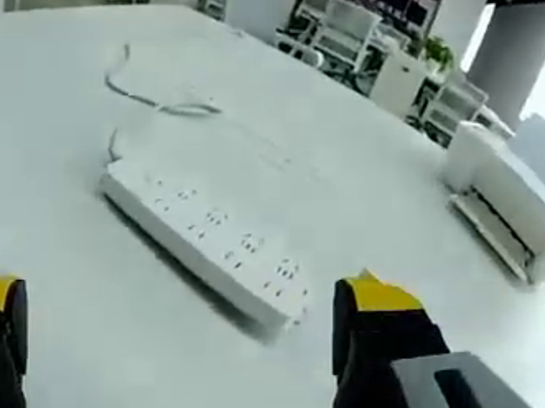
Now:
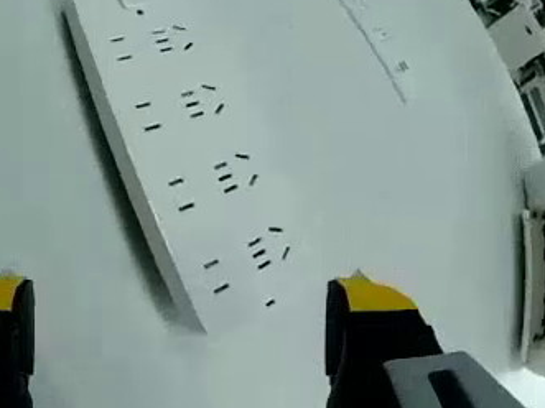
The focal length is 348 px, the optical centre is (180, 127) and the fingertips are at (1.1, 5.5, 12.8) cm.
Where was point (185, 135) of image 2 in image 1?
[218, 234]
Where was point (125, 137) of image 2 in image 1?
[192, 243]
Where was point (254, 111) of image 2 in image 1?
[244, 212]
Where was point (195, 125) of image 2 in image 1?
[219, 228]
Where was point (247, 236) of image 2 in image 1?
[275, 267]
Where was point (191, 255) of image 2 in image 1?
[255, 283]
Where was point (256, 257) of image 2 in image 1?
[284, 275]
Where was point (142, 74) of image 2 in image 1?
[181, 214]
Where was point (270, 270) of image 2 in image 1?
[295, 278]
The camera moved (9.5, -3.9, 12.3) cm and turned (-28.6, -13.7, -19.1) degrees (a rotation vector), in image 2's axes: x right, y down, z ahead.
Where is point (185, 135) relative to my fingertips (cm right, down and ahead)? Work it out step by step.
In image 1: (218, 234)
Lens distortion: small
Corrected for the turn = (218, 234) rotated by (28.6, 13.7, 19.1) degrees = (294, 81)
Disparity in x = 294 - 185 = 109 px
Pixels from centre = 294 - 180 = 114 px
Depth = (focal length · move right - pixels from centre · move ahead) / disparity = (348 · 9.5 - 114 · 12.3) / 109 = (3306 - 1402.2) / 109 = 1903.8 / 109 = 17.5 cm
Right of the camera = (x - centre x) · depth / focal length = (185 - 180) · 17.5 / 348 = 0.3 cm
Down from the camera = (y - centre y) · depth / focal length = (135 - 127) · 17.5 / 348 = 0.4 cm
From the fingertips = (right, down, depth) - fingertips = (0.3, 0.4, 17.5) - (1.1, 5.5, 12.8) = (-0.8, -5.1, 4.7) cm
Between the fingers? no
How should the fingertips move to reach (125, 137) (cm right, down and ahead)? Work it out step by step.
In image 1: (192, 243)
Lens distortion: small
Corrected for the turn = (192, 243) rotated by (28.6, 13.7, 19.1) degrees = (266, 79)
Disparity in x = 266 - 125 = 141 px
Pixels from centre = 266 - 180 = 86 px
Depth = (focal length · move right - pixels from centre · move ahead) / disparity = (348 · 9.5 - 86 · 12.3) / 141 = (3306 - 1057.8) / 141 = 2248.2 / 141 = 15.9 cm
Right of the camera = (x - centre x) · depth / focal length = (125 - 180) · 15.9 / 348 = -2.5 cm
Down from the camera = (y - centre y) · depth / focal length = (137 - 127) · 15.9 / 348 = 0.5 cm
From the fingertips = (right, down, depth) - fingertips = (-2.5, 0.5, 15.9) - (1.1, 5.5, 12.8) = (-3.6, -5.0, 3.1) cm
Between the fingers? no
